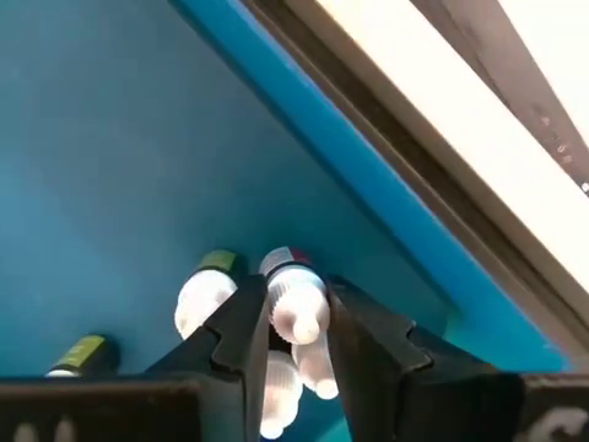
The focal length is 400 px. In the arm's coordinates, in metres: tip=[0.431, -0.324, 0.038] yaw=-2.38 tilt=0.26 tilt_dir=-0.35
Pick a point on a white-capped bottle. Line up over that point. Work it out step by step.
White-capped bottle: at (297, 307)
Going straight down, the gripper lands at: (298, 289)
Gap right in the picture ≈ 0.000 m
Gap up in the picture ≈ 0.000 m
Picture right, in the arm's axes = (cos(yaw), sin(yaw)) = (cos(-2.38), sin(-2.38)) = (-0.724, -0.690)
Picture up, in the arm's axes = (-sin(yaw), cos(yaw)) = (0.690, -0.724)
Move = gap right · picture right + gap up · picture up = 0.000 · (-0.724, -0.690) + 0.000 · (0.690, -0.724) = (0.000, 0.000) m
Goal = tip + move = (0.431, -0.324) + (0.000, 0.000) = (0.431, -0.324) m
Distance to move = √(0.000² + 0.000²) = 0.000 m
Already lined up (within 0.02 m)? 0.000 < 0.02, so yes
